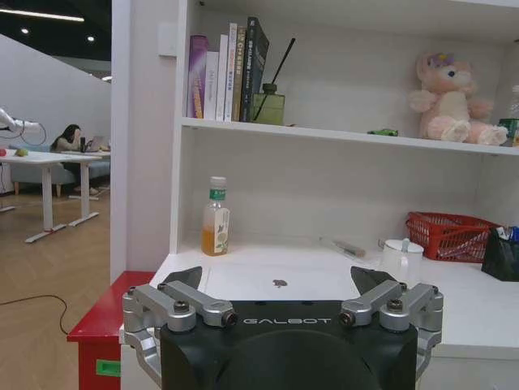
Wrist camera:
the bottle @ (216, 215) tip-to-tip length: 20.4 cm
the bottle @ (216, 215) span across: 6.7 cm
